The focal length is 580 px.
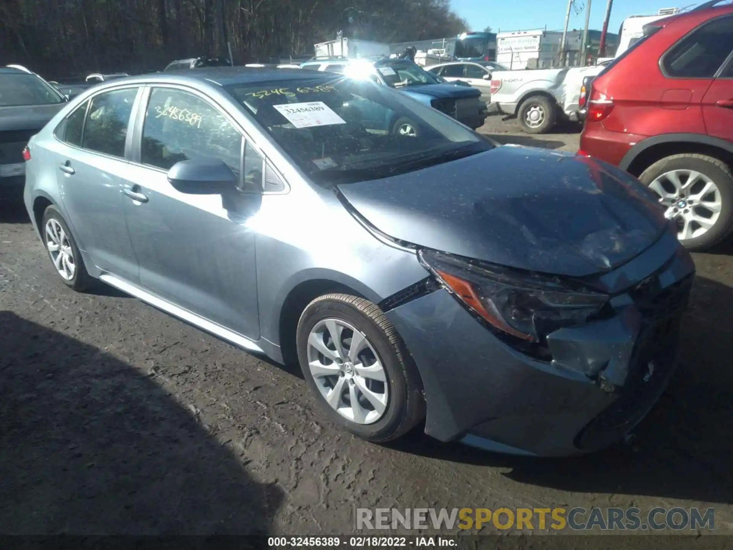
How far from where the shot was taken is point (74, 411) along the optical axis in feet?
10.2

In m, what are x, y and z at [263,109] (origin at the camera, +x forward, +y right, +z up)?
(3.08, -0.55, 0.89)

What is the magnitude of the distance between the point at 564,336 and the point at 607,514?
76 centimetres

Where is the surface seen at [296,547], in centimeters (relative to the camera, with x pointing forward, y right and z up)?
(224, -27, -106)

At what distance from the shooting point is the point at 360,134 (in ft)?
10.6

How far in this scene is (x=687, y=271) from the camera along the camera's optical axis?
264cm

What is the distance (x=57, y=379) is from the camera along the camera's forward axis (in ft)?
11.3

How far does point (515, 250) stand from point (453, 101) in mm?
9317

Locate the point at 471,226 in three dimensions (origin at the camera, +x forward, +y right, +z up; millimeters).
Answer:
(2369, 430, 198)

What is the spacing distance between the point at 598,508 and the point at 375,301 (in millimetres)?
1205

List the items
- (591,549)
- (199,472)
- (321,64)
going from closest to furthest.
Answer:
(591,549) < (199,472) < (321,64)

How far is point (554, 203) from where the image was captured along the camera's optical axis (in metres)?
2.59

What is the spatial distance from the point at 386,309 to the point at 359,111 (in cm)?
155

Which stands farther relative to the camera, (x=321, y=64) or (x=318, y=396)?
(x=321, y=64)

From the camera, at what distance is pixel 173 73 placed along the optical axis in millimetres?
3670

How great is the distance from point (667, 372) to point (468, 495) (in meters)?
1.08

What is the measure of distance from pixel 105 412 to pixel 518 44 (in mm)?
32606

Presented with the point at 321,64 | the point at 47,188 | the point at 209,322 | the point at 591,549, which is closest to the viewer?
the point at 591,549

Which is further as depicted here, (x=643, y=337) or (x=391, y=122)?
(x=391, y=122)

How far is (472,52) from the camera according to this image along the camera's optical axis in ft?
137

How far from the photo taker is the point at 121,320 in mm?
4191

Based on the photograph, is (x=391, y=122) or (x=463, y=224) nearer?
(x=463, y=224)

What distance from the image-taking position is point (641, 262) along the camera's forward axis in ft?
7.95
